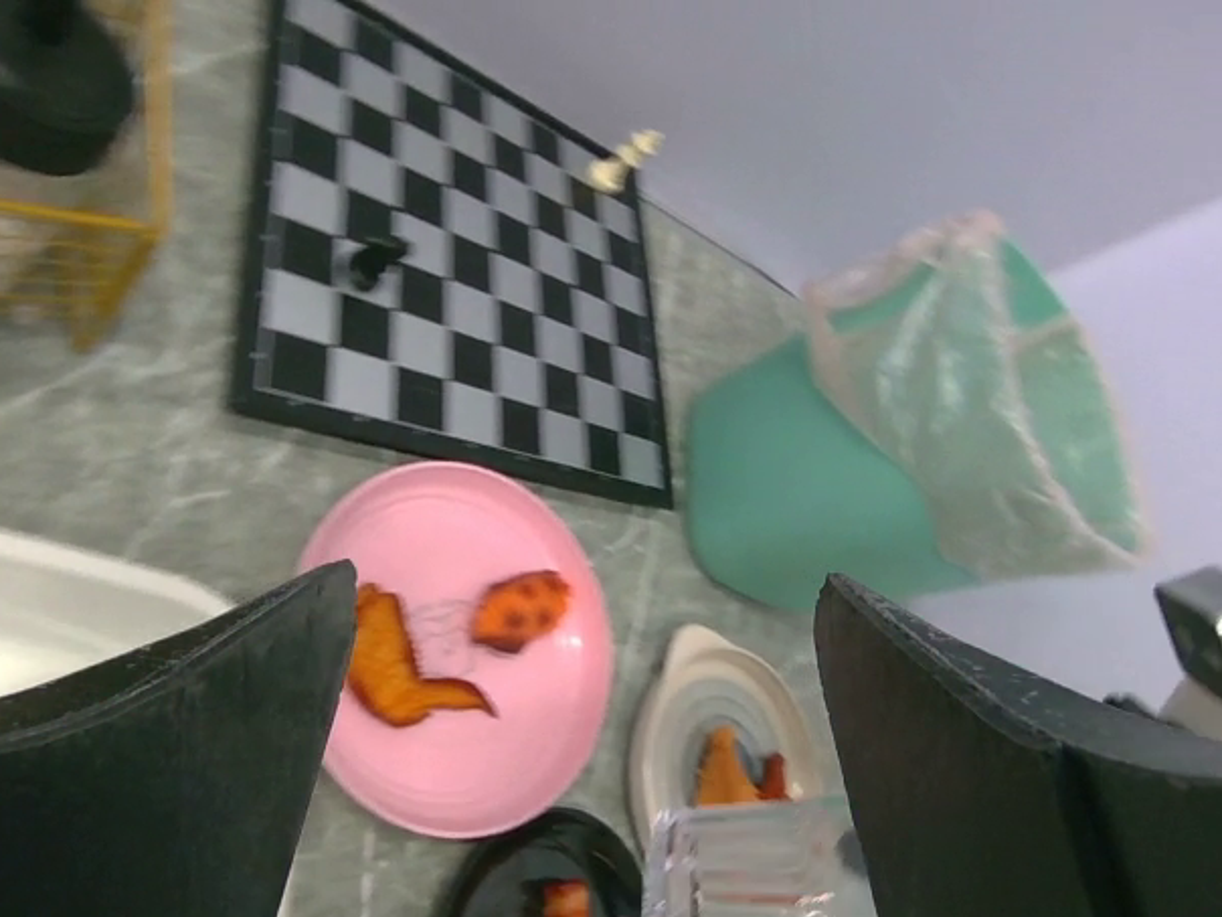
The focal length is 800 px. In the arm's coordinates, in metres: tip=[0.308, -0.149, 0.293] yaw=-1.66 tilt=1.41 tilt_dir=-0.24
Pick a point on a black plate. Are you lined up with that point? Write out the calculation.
Black plate: pixel (488, 911)
Going straight down, the gripper lands at: (143, 746)
Error right in the picture: about 0.175 m
Error up in the picture: about -0.063 m
Picture right, in the arm's axes = (cos(yaw), sin(yaw)) = (cos(-1.66), sin(-1.66)) = (-0.089, -0.996)
Picture up, in the arm's axes = (-sin(yaw), cos(yaw)) = (0.996, -0.089)
Move = error right * picture right + error up * picture up = 0.175 * (-0.089, -0.996) + (-0.063) * (0.996, -0.089) = (-0.078, -0.169) m
Target = tip + move = (0.308, -0.149) + (-0.078, -0.169) = (0.230, -0.318) m
Length of the move = sqrt((-0.078)^2 + (-0.169)^2) = 0.186 m
Lined up (within 0.02 m)? 0.186 >= 0.02, so no
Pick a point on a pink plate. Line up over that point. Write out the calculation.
Pink plate: pixel (435, 531)
Going straight down, the gripper lands at: (143, 746)
Error right in the picture: about 0.117 m
Error up in the picture: about 0.131 m
Picture right, in the arm's axes = (cos(yaw), sin(yaw)) = (cos(-1.66), sin(-1.66)) = (-0.089, -0.996)
Picture up, in the arm's axes = (-sin(yaw), cos(yaw)) = (0.996, -0.089)
Move = error right * picture right + error up * picture up = 0.117 * (-0.089, -0.996) + 0.131 * (0.996, -0.089) = (0.120, -0.128) m
Target = tip + move = (0.308, -0.149) + (0.120, -0.128) = (0.428, -0.277) m
Length of the move = sqrt(0.120^2 + (-0.128)^2) = 0.175 m
Lined up before the move (within 0.02 m)? 0.175 >= 0.02, so no
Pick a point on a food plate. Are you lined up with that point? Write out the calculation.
Food plate: pixel (713, 683)
Going straight down, the gripper lands at: (143, 746)
Error right in the picture: about 0.353 m
Error up in the picture: about 0.085 m
Picture right, in the arm's axes = (cos(yaw), sin(yaw)) = (cos(-1.66), sin(-1.66)) = (-0.089, -0.996)
Picture up, in the arm's axes = (-sin(yaw), cos(yaw)) = (0.996, -0.089)
Move = error right * picture right + error up * picture up = 0.353 * (-0.089, -0.996) + 0.085 * (0.996, -0.089) = (0.053, -0.359) m
Target = tip + move = (0.308, -0.149) + (0.053, -0.359) = (0.361, -0.508) m
Length of the move = sqrt(0.053^2 + (-0.359)^2) = 0.363 m
Lined up (within 0.02 m)? 0.363 >= 0.02, so no
